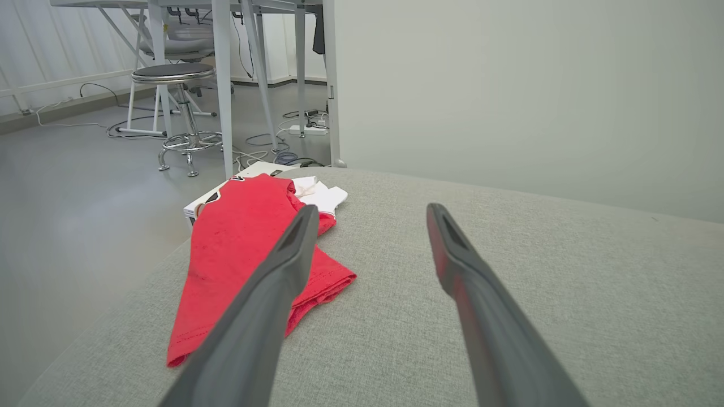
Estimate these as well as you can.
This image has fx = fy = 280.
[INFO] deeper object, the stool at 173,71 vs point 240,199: the stool at 173,71
